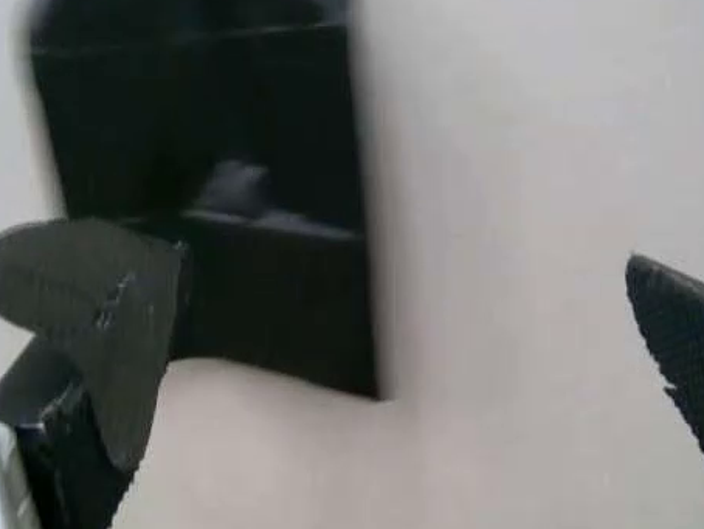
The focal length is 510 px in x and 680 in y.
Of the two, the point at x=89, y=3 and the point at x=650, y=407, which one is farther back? The point at x=650, y=407
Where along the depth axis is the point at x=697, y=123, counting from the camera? 0.368 m
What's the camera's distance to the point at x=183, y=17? 0.381 m
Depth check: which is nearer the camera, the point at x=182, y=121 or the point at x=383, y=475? The point at x=182, y=121
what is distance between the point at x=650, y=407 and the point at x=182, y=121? 0.451 m
